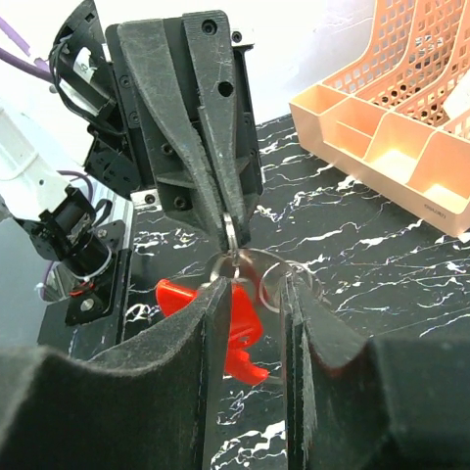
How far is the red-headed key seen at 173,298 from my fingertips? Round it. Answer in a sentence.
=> The gap between the jaw tips and the red-headed key seen at 173,298 is about 0.06 m.
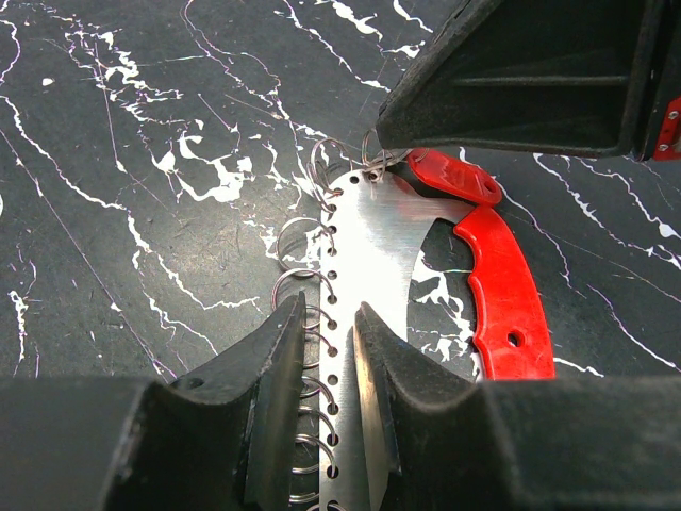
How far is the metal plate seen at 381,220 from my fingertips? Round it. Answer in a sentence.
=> The gap between the jaw tips and the metal plate seen at 381,220 is about 0.05 m.
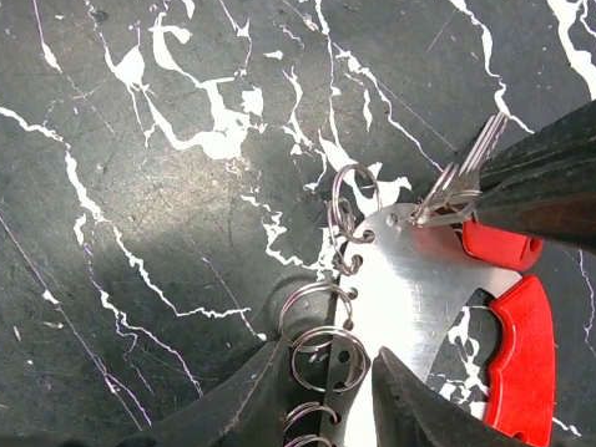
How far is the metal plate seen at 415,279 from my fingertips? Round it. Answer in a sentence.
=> The gap between the jaw tips and the metal plate seen at 415,279 is about 0.04 m.
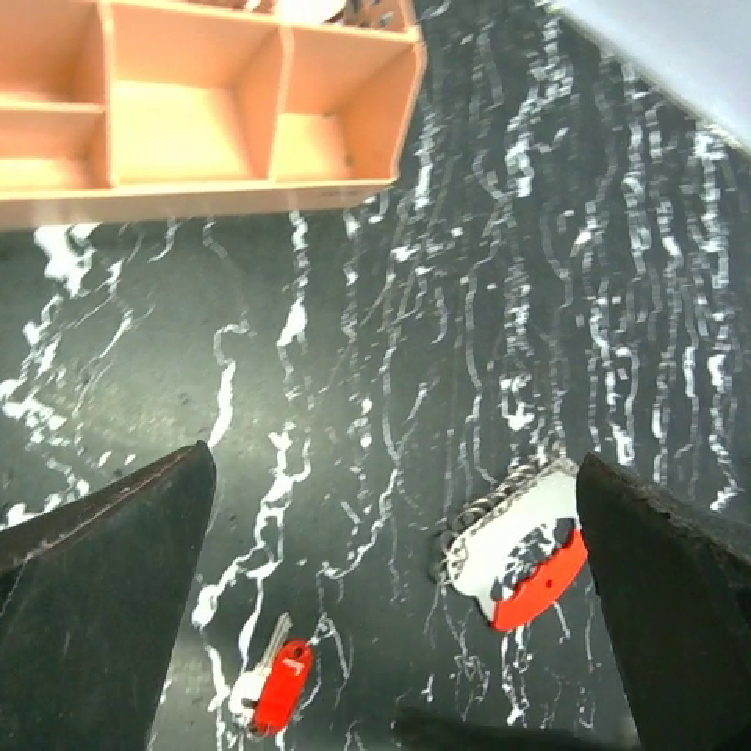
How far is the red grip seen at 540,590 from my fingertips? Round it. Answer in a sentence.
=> The gap between the jaw tips and the red grip seen at 540,590 is about 0.34 m.
